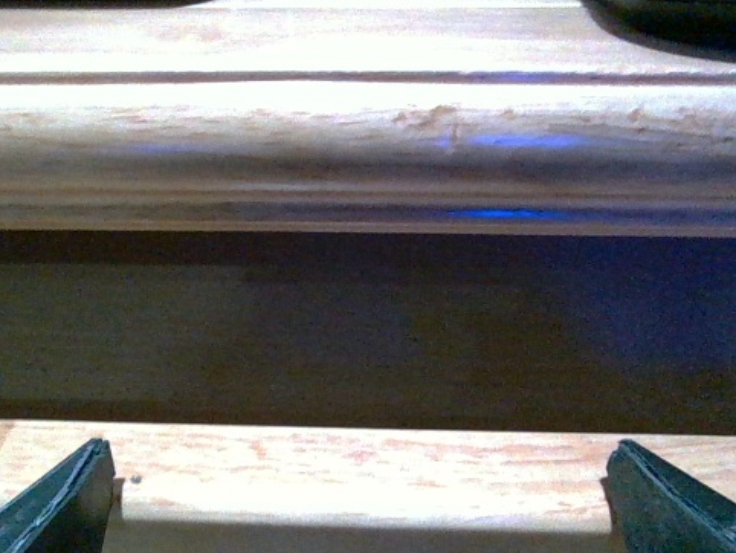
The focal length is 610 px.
what in-plane offset gets the end effector aligned with the pull-out drawer at (351, 518) in the wrist cam view
Answer in a sentence. Answer: The in-plane displacement between the gripper axis and the pull-out drawer at (351, 518) amounts to 0.0 centimeters to the left and 0.9 centimeters down.
